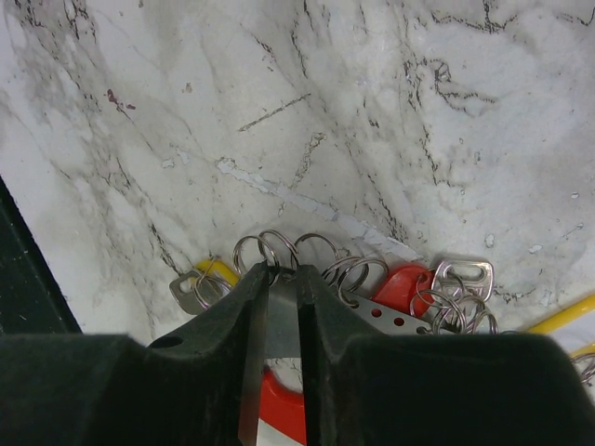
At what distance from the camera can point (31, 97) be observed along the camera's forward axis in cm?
16.2

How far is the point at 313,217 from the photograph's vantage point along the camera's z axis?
0.154 meters

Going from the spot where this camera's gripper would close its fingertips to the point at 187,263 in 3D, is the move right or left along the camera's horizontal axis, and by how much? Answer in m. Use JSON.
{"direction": "left", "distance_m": 0.045}

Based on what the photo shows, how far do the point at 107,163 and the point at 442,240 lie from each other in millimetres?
149

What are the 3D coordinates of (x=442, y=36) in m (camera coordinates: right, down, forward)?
(0.051, -0.067, 0.128)

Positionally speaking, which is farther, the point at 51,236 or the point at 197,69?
the point at 51,236

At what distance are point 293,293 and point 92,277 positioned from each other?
0.106 m

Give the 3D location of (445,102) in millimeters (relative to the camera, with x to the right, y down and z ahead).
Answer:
(54, -45, 134)

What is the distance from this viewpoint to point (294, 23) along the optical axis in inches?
5.34

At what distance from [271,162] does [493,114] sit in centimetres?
8.6

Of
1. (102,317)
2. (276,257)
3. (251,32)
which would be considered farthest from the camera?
(102,317)

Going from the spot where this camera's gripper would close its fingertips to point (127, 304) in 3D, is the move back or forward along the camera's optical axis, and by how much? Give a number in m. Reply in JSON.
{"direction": "forward", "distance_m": 0.033}

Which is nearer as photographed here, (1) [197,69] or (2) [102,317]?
(1) [197,69]

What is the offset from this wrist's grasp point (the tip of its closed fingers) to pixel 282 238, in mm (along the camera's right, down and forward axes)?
(-1, -12, 9)

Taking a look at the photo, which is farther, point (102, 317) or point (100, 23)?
point (102, 317)

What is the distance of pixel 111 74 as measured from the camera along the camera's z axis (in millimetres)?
153

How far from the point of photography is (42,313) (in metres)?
0.195

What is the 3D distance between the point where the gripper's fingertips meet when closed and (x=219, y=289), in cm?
3.8

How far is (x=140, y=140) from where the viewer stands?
6.23 inches

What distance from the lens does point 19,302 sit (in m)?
0.195

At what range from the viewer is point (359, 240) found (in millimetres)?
153

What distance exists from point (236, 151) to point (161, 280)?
0.073 metres

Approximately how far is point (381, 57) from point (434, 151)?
1.59 inches

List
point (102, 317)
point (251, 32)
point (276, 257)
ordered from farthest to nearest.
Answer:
point (102, 317) > point (276, 257) > point (251, 32)

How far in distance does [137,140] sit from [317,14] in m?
0.091

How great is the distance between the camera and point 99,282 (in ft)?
0.596

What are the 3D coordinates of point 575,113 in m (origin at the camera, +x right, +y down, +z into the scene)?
(0.097, -0.039, 0.128)
